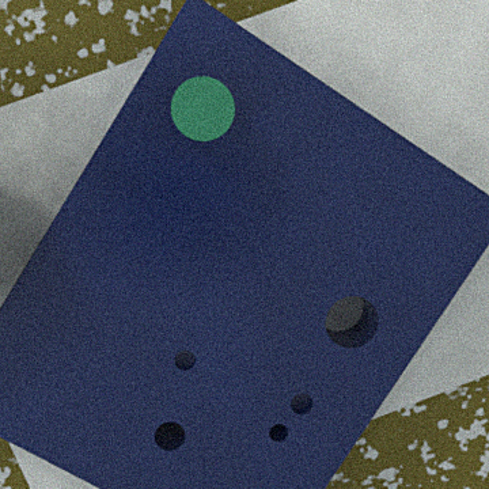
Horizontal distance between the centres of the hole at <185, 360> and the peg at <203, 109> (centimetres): 11.4
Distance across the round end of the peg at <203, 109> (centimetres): 2.5
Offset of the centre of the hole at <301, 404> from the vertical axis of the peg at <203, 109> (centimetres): 14.5
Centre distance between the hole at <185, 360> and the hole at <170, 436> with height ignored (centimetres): 3.8
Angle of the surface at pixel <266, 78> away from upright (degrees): 90
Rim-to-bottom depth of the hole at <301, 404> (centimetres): 0.6
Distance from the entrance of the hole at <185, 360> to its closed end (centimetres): 0.5
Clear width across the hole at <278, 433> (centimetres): 0.9
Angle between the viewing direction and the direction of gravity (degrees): 11
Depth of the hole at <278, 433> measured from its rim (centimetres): 1.1
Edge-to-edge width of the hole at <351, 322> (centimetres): 2.6
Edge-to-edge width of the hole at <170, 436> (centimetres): 1.5
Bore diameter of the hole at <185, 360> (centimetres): 1.0
